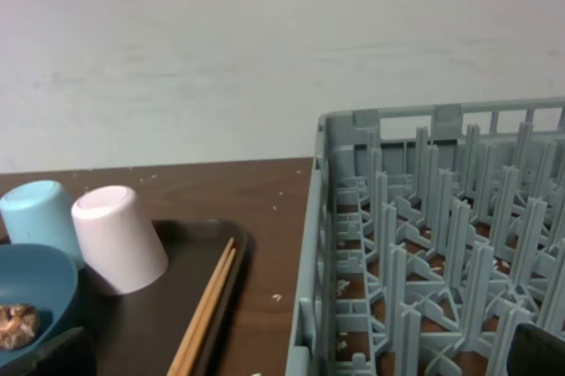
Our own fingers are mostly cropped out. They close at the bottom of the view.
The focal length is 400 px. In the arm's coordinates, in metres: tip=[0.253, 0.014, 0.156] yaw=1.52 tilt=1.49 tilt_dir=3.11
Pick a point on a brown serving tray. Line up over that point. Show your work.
Brown serving tray: pixel (135, 322)
Going straight down, the gripper lands: below the picture
Error right in the picture ~ -0.164 m
Error up in the picture ~ 0.186 m
Picture right, in the arm's axes = (cos(yaw), sin(yaw)) = (cos(1.52), sin(1.52)) = (0.051, 0.999)
Picture up, in the arm's axes = (-sin(yaw), cos(yaw)) = (-0.999, 0.051)
Move = error right * picture right + error up * picture up = -0.164 * (0.051, 0.999) + 0.186 * (-0.999, 0.051) = (-0.194, -0.154) m
Goal = tip + move = (0.253, 0.014) + (-0.194, -0.154) = (0.059, -0.140) m
Distance to move = sqrt((-0.194)**2 + (-0.154)**2) = 0.248 m
Lined up before moving (within 0.02 m)? 0.248 >= 0.02, so no
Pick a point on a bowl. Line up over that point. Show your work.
Bowl: pixel (25, 272)
Going straight down, the gripper lands: below the picture
Error right in the picture ~ -0.274 m
Error up in the picture ~ 0.225 m
Picture right, in the arm's axes = (cos(yaw), sin(yaw)) = (cos(1.52), sin(1.52)) = (0.051, 0.999)
Picture up, in the arm's axes = (-sin(yaw), cos(yaw)) = (-0.999, 0.051)
Move = error right * picture right + error up * picture up = -0.274 * (0.051, 0.999) + 0.225 * (-0.999, 0.051) = (-0.239, -0.262) m
Goal = tip + move = (0.253, 0.014) + (-0.239, -0.262) = (0.014, -0.248) m
Distance to move = sqrt((-0.239)**2 + (-0.262)**2) = 0.355 m
Lined up before moving (within 0.02 m)? 0.355 >= 0.02, so no
